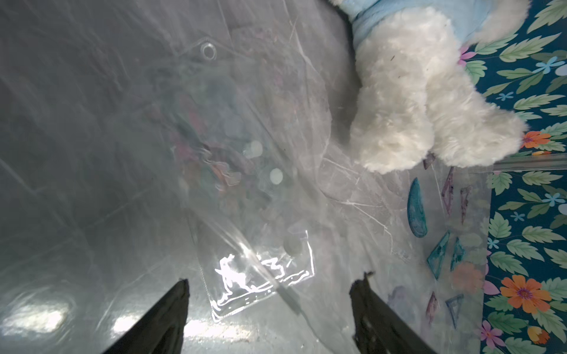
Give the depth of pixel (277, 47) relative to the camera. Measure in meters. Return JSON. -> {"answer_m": 0.185}
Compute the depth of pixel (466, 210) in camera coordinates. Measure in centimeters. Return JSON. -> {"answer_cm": 48.8}
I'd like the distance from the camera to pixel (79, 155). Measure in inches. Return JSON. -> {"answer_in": 4.4}
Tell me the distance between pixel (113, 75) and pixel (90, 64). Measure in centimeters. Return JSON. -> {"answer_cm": 1.1}
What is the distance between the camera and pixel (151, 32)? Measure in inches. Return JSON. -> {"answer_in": 5.1}
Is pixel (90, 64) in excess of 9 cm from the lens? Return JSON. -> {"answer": true}
